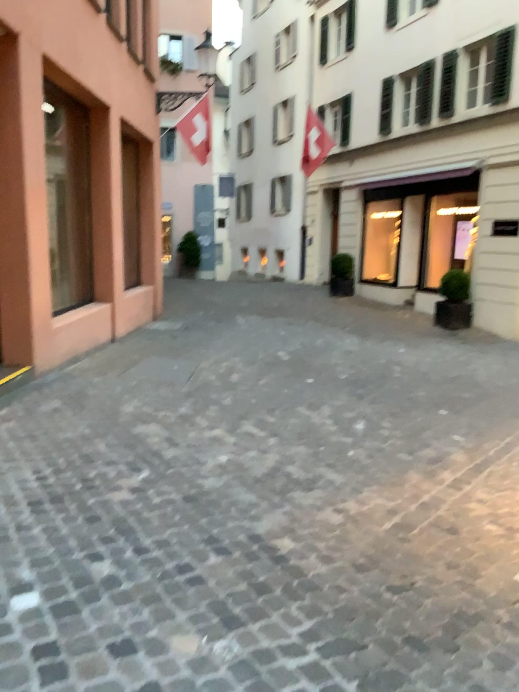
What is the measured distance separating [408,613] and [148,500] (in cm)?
141

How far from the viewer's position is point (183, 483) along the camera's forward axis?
3297 millimetres

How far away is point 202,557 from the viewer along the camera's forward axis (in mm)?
2486

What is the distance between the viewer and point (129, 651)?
1.82m

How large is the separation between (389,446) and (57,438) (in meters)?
2.53

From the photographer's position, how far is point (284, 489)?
3.43 m

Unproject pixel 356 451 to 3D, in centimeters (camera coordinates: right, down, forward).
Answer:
(75, 86, 441)

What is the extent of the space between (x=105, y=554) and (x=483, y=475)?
2802mm

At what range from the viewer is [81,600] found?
208 cm

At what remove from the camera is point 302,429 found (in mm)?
4828

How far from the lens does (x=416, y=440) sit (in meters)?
4.86

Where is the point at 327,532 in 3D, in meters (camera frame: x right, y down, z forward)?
(0.35, 0.98, 2.92)

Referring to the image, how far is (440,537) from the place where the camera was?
9.88 feet

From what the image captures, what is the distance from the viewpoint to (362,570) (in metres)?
2.56

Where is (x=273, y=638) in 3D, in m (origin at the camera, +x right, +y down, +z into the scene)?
(0.05, 1.03, 1.98)

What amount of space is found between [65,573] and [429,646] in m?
1.39

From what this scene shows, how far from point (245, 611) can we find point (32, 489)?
1.46 m
